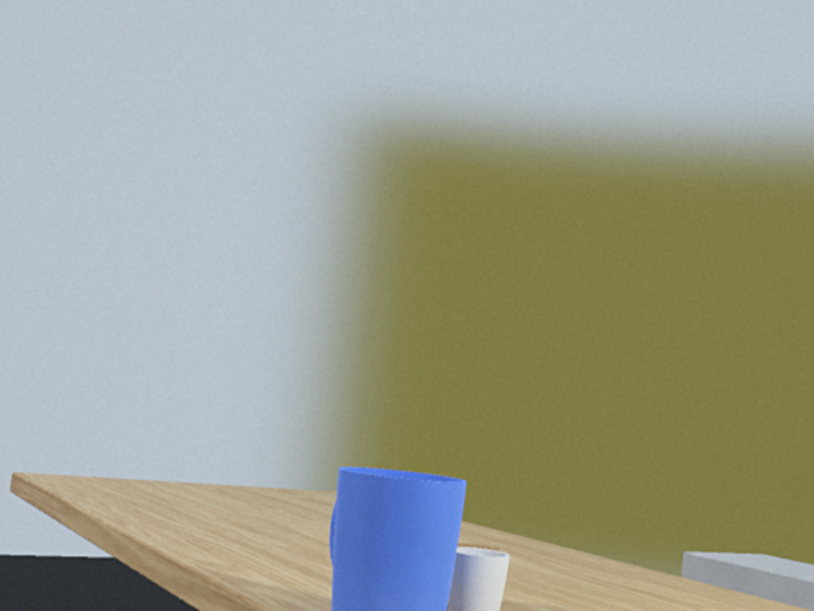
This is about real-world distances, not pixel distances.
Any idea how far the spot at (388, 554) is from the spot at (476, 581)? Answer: around 4.2 in
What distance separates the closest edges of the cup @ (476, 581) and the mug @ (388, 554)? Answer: around 0.9 in
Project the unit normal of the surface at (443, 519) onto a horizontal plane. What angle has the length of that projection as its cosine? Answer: around 3 deg
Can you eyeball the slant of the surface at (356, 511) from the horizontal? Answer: around 88 deg
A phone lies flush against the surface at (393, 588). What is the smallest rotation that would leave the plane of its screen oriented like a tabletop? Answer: around 86 deg
